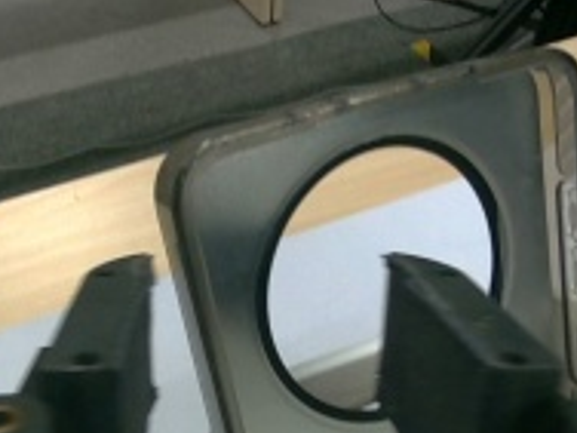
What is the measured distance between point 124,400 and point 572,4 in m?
1.527

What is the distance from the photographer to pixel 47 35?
1692 mm

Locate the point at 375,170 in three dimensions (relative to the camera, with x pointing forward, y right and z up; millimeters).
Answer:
(352, 44, 23)

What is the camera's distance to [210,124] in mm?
1447

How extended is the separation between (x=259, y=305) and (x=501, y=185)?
0.166ft

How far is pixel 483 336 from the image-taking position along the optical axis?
7.9cm

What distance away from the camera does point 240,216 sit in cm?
10.3

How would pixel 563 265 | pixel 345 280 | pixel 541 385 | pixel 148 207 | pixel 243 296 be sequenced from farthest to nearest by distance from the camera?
pixel 148 207 → pixel 345 280 → pixel 563 265 → pixel 243 296 → pixel 541 385

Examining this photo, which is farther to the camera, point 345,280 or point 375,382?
point 345,280

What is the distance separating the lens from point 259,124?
0.343 ft

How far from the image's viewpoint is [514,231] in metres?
0.129

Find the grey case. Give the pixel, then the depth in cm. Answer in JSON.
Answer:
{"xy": [363, 115], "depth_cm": 11.4}

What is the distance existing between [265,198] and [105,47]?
166.3cm

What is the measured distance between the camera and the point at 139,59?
1616 mm

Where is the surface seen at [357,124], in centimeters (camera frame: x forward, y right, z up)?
(11.3, 1.1, 1.5)

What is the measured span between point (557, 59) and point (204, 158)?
66 millimetres

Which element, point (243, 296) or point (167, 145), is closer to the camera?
point (243, 296)

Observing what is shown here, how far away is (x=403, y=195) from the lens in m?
0.336
